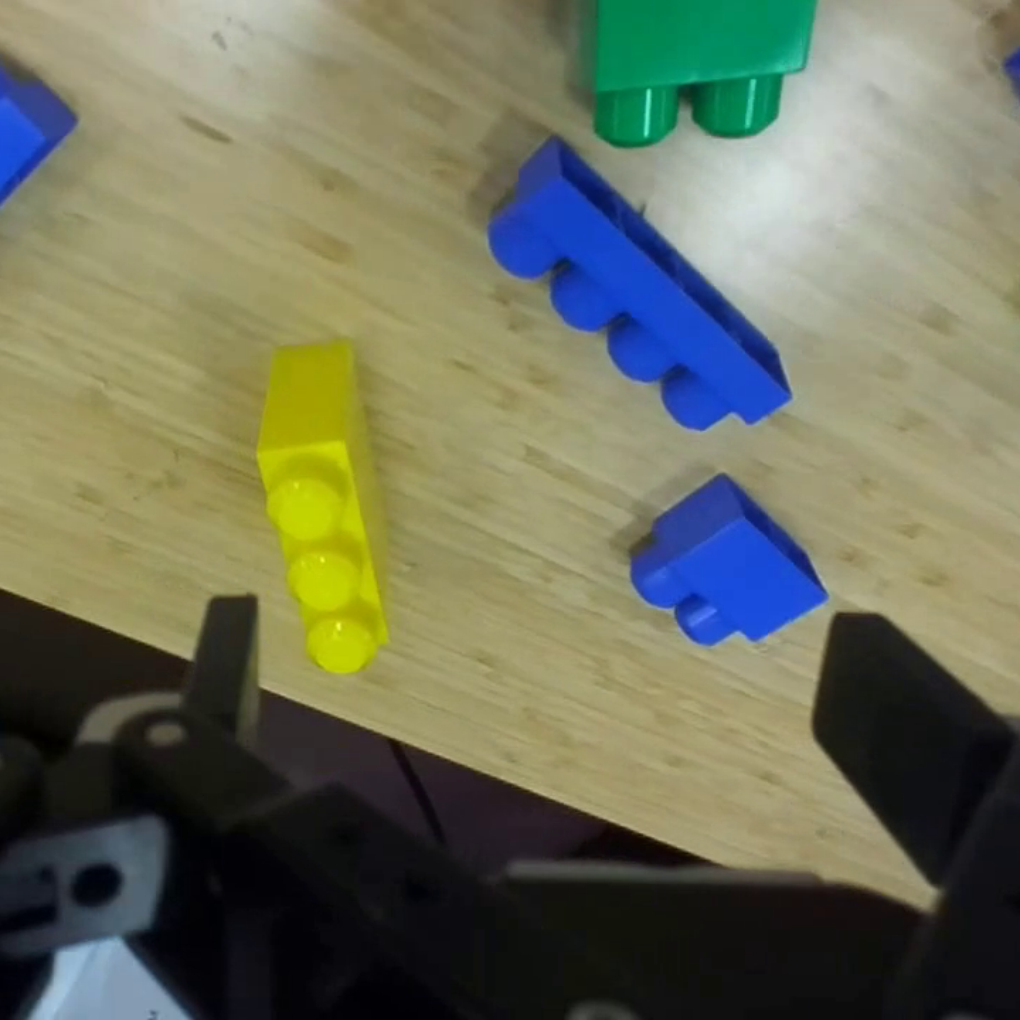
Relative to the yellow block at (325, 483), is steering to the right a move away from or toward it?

away from

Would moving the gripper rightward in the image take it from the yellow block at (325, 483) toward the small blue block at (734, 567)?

yes

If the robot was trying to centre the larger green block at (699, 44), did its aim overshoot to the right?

no

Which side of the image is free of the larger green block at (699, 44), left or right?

left

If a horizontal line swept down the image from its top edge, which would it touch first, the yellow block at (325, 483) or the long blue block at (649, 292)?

the long blue block

